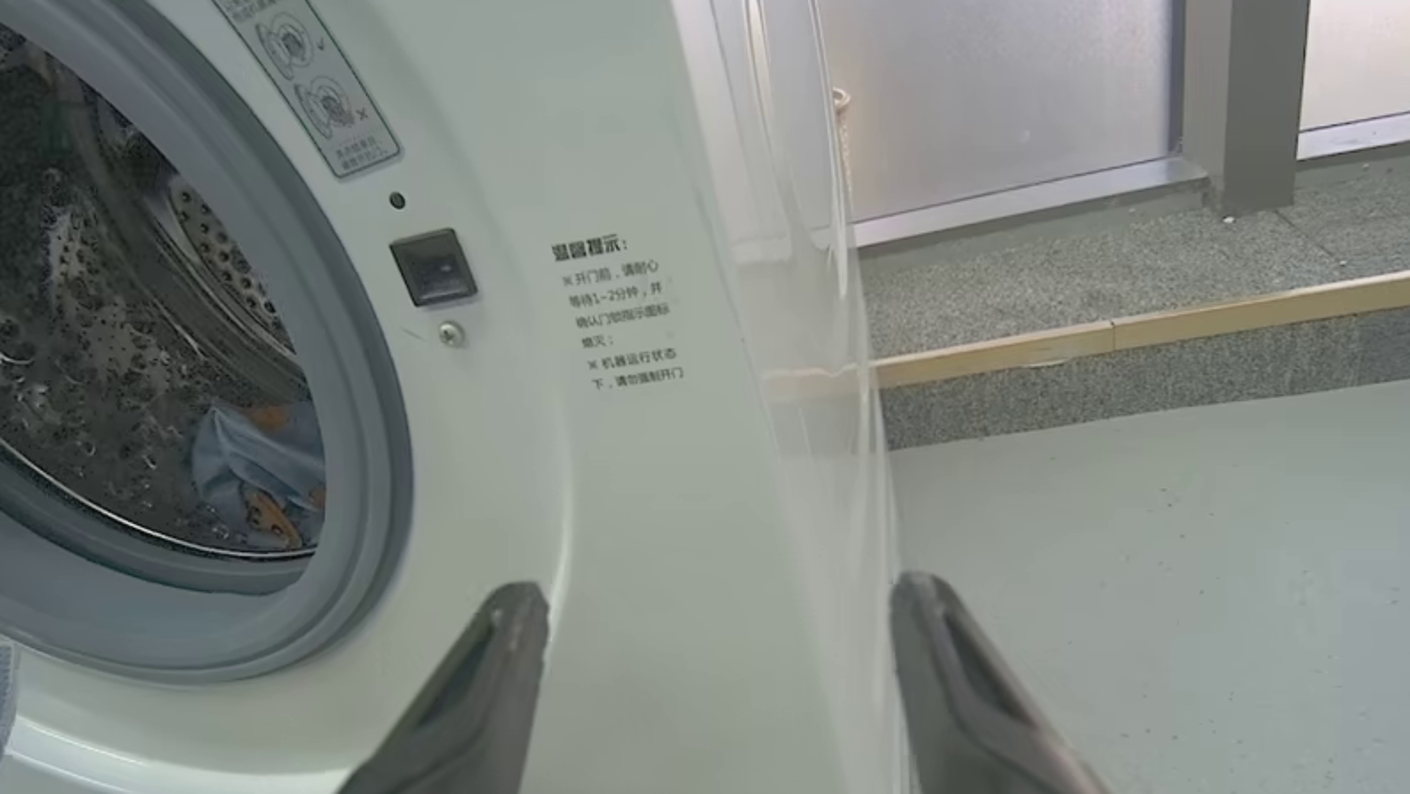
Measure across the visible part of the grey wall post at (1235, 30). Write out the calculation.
Actual size ≈ 13.9 cm
Edge pixels: (1183, 30), (1306, 30)
Apparent size = 1306 − 1183 = 123 px
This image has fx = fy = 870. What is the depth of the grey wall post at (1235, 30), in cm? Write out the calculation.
Depth = focal length × actual size ÷ apparent size = 870 × 13.9 ÷ 123 = 98.3 cm
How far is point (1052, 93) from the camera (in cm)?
114.0
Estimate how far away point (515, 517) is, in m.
0.33
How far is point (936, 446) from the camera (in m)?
1.02
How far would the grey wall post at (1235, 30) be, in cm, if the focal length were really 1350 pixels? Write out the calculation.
Depth = focal length × actual size ÷ apparent size = 1350 × 13.9 ÷ 123 = 152.6 cm
